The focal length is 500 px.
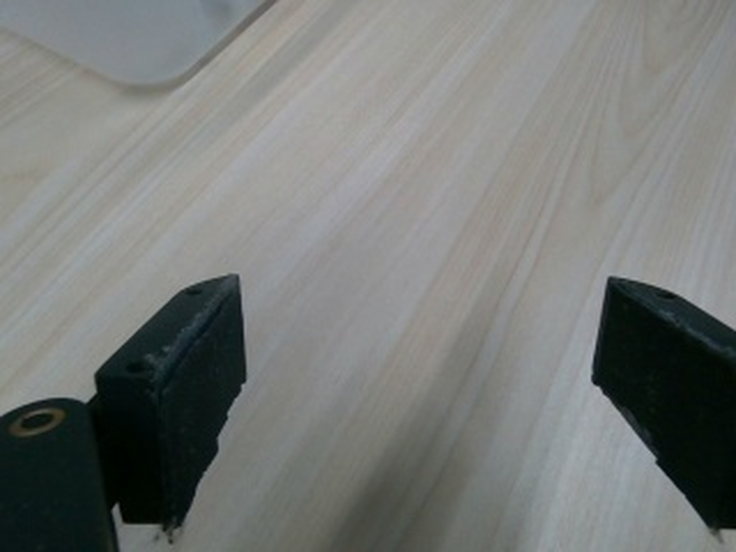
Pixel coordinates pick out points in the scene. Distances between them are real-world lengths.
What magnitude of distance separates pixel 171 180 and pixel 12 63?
0.089 metres

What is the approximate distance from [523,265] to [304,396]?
0.083 m

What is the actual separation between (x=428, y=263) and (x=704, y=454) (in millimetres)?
109

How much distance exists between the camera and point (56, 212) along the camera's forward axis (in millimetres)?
165

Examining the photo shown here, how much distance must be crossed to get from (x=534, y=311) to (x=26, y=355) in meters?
0.152

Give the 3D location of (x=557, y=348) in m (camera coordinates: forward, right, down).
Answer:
(0.153, 0.059, 0.022)

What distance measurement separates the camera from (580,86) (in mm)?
210

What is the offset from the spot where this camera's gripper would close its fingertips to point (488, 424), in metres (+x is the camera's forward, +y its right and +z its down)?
(0.028, 0.023, 0.035)

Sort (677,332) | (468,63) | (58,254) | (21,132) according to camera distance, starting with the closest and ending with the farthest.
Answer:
(677,332)
(58,254)
(21,132)
(468,63)

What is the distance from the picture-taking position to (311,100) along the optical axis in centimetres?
19.6

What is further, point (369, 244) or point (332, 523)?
point (369, 244)

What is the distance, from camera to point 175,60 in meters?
0.192

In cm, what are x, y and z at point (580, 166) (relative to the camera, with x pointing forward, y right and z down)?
(18.8, 8.1, -4.2)

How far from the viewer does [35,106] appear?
186mm

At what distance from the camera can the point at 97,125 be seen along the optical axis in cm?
18.3

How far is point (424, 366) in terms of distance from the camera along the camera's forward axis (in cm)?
14.8

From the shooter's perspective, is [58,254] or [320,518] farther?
[58,254]

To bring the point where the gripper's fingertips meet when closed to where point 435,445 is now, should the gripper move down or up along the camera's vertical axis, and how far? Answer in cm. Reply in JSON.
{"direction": "down", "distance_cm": 3.9}

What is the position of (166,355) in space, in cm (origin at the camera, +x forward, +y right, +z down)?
(6.9, -2.8, 1.1)

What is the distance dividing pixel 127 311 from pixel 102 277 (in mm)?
15

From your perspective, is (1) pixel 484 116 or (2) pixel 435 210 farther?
(1) pixel 484 116

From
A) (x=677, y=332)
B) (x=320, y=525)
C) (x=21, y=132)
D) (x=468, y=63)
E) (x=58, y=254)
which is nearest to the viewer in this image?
(x=677, y=332)

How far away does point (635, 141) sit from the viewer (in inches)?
7.73

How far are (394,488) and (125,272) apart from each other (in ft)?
0.341

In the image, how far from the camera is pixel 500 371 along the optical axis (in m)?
0.149

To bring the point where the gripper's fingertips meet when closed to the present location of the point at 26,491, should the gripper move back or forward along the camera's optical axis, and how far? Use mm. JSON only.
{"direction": "back", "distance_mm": 61}

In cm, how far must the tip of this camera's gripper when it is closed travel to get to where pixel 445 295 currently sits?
4.8
